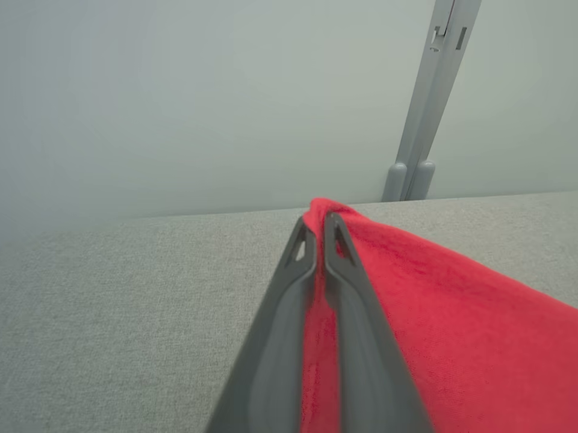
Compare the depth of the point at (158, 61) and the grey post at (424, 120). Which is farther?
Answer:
The grey post at (424, 120)
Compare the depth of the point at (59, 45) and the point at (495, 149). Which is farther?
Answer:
The point at (495, 149)
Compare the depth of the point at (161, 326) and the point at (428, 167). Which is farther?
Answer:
The point at (428, 167)
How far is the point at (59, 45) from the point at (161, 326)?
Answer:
18.2 inches
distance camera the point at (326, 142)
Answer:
22.5 inches
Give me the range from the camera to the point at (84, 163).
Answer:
22.5 inches
